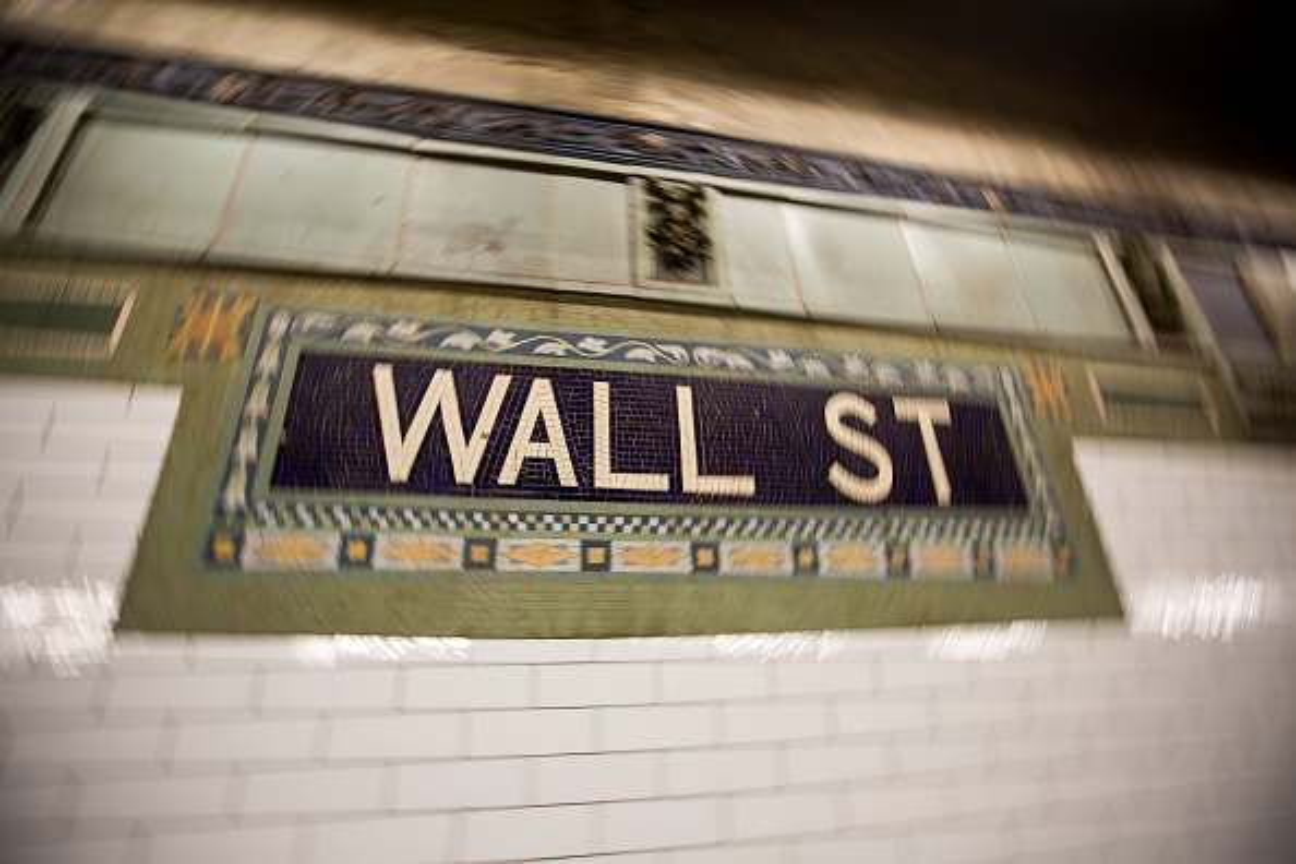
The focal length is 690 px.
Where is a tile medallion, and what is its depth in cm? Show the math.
Position in the image: (622, 461)
Edge pixels: (230, 441), (1048, 481)
Size in pixels = sqrt((1048 - 230)^2 + (481 - 441)^2) = 819 px
Real size ≈ 115.0 cm
Distance from the camera = focal length * real size / size in pixels = 690 * 115.0 / 819 = 96.9 cm
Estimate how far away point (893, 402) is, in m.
1.11
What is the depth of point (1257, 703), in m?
0.99
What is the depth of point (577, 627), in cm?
86.1
